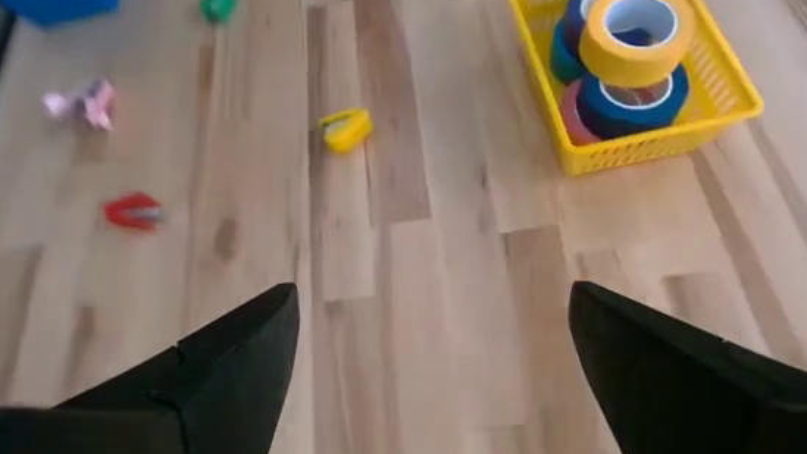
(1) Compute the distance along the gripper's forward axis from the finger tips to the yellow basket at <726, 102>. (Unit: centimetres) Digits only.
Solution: 19.7
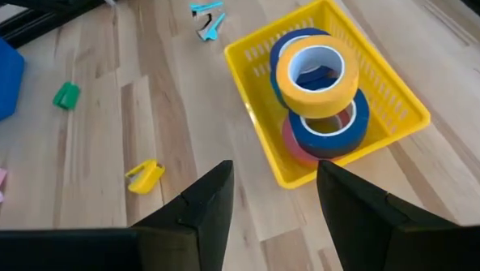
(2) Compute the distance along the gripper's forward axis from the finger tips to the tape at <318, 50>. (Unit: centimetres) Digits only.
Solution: 11.5
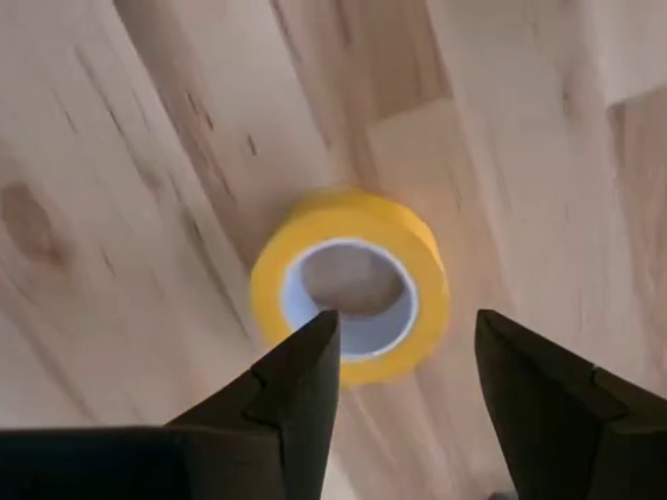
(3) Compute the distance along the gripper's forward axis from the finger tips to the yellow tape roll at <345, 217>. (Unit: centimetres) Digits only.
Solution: 2.8
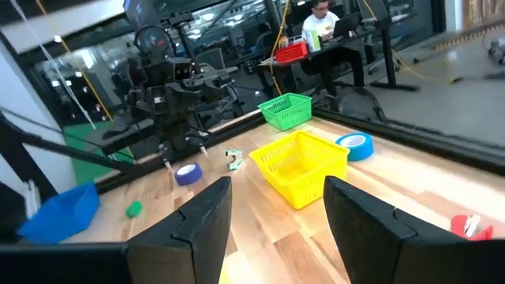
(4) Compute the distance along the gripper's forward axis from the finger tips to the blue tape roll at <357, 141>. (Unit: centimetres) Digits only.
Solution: 33.9
